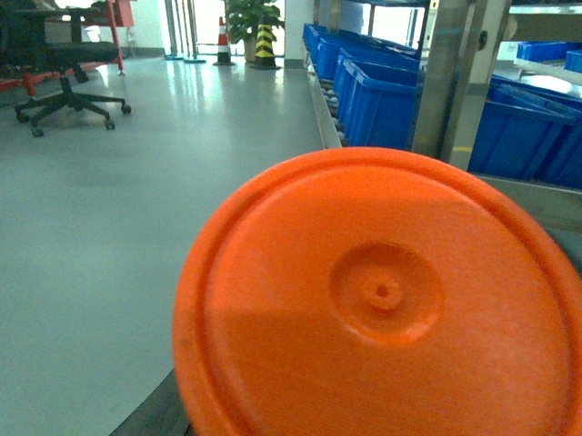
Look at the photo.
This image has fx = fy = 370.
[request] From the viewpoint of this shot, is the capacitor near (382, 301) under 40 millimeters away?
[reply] No.
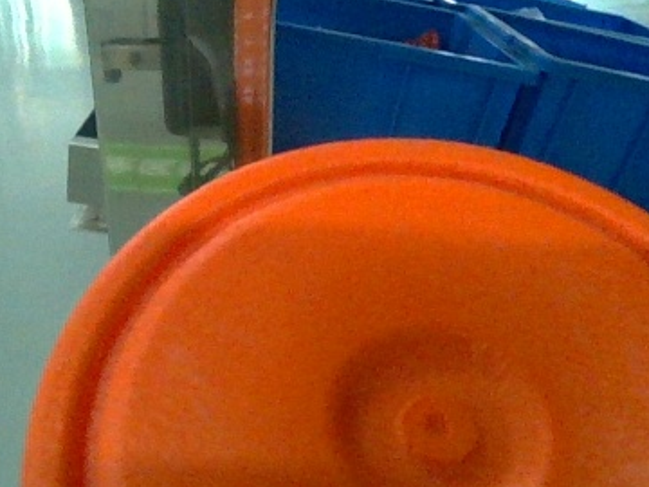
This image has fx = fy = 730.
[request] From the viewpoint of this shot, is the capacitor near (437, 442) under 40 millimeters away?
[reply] No.
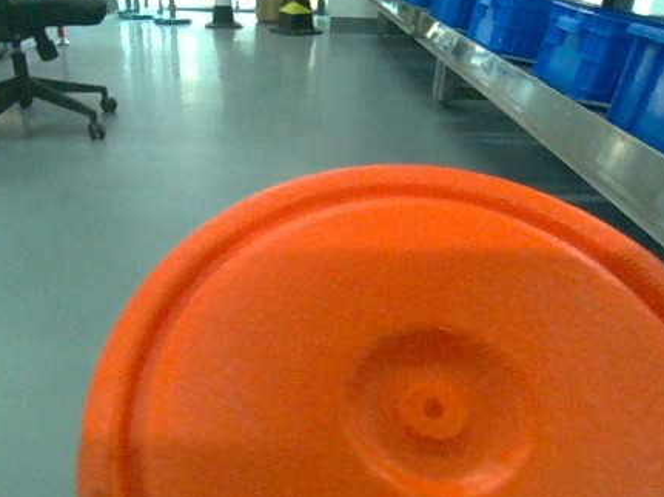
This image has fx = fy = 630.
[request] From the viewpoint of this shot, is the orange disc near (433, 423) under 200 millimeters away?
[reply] Yes.
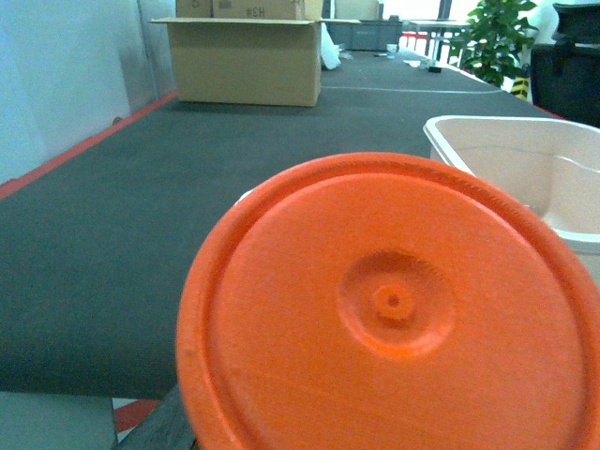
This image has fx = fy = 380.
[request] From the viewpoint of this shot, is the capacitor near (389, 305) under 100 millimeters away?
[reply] Yes.
